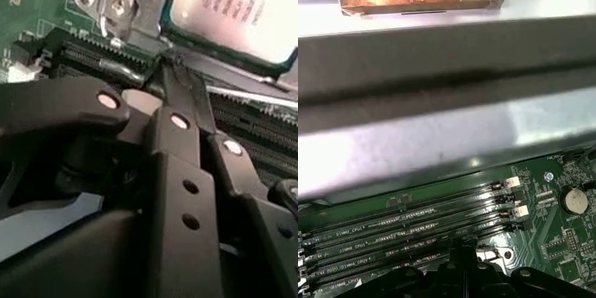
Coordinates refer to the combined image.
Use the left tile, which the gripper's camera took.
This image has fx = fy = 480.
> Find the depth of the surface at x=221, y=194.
11.2 cm.
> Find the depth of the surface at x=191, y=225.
8.9 cm.
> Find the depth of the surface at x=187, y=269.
7.6 cm.
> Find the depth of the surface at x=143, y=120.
12.6 cm.
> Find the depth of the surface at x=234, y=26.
14.2 cm.
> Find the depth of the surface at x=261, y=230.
9.6 cm.
